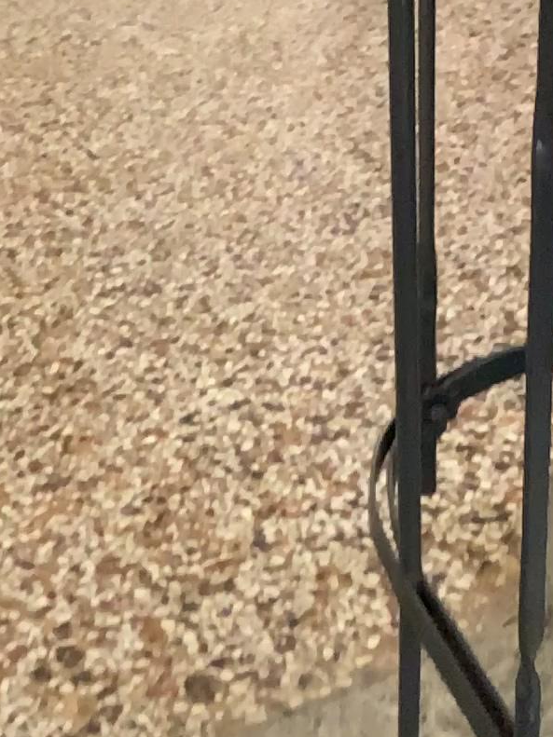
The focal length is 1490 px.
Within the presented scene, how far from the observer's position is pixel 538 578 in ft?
3.35

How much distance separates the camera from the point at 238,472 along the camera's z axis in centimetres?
167

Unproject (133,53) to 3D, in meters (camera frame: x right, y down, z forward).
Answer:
(-0.31, -0.69, 3.28)

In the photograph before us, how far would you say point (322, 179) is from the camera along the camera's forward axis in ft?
8.20

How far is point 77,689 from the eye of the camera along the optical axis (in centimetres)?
134

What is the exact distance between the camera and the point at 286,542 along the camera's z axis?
5.08 feet

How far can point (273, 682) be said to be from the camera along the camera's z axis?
1.34 metres

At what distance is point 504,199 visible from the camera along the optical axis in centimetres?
241

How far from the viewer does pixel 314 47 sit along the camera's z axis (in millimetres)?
3240

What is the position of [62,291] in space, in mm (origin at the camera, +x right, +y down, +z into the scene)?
(-306, -111, 2133)

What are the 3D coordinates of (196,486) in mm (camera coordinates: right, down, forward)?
(-89, 131, 1643)

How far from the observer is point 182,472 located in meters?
1.67
